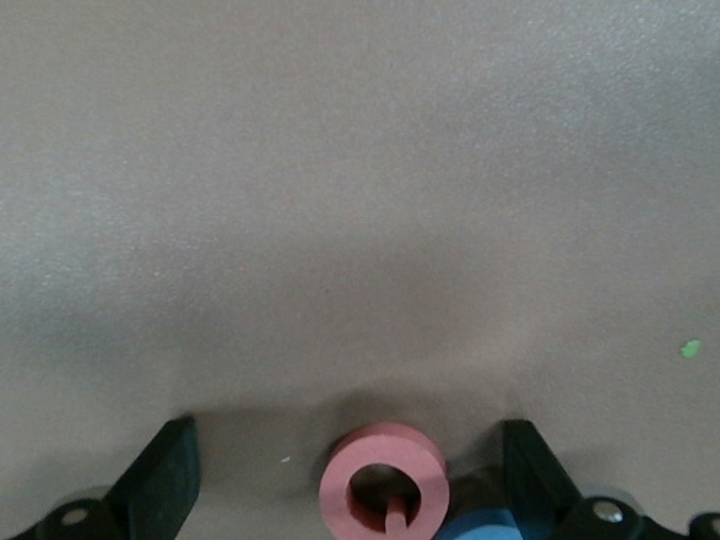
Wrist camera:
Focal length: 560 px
### sideways + vertical offset from gripper axis to the pink letter seen at (384, 487)
(in inches)
right by 0.4 / down by 0.3

### Find the distance between the pink letter seen at (384, 487) and the camera. (in inches) Leave out the unit.
5.8

